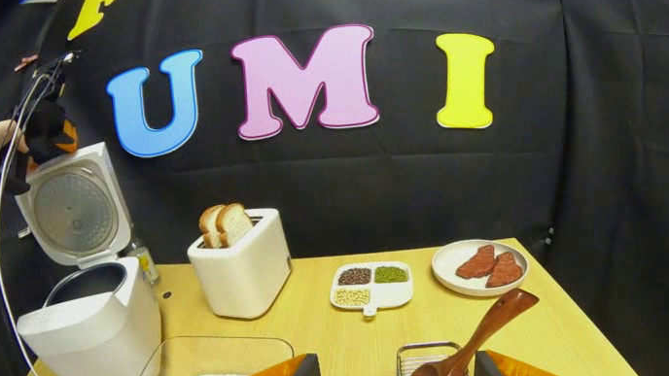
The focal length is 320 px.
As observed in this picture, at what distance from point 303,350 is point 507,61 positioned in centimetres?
93.8

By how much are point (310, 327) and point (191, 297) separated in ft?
1.082

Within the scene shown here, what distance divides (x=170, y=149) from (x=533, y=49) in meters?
1.094

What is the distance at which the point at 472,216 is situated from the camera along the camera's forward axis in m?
0.847

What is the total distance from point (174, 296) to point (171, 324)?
0.118 metres

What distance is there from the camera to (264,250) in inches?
23.38

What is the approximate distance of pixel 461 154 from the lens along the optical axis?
0.800 m

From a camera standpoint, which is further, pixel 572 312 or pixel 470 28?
pixel 470 28

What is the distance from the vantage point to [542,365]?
29.6cm

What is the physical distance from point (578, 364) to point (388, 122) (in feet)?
2.393

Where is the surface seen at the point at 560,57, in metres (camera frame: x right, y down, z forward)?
(0.667, -0.500, 0.704)

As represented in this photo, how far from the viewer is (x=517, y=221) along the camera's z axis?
33.49 inches

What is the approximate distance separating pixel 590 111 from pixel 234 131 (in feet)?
3.320

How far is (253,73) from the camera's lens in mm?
751

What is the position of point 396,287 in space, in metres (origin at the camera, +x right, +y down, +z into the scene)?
(0.117, 0.219, 0.570)

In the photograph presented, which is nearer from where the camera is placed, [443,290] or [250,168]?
[443,290]

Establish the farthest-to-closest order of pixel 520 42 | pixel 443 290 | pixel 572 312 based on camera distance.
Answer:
pixel 520 42 > pixel 443 290 > pixel 572 312

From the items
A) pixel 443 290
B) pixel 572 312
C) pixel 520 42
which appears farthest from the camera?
pixel 520 42

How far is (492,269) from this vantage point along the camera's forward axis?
0.557m

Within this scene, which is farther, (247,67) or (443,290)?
(247,67)

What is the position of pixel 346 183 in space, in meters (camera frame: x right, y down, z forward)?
(0.032, -0.015, 0.826)

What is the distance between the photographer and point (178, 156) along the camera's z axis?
800 mm

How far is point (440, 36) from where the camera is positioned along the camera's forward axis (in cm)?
71.8
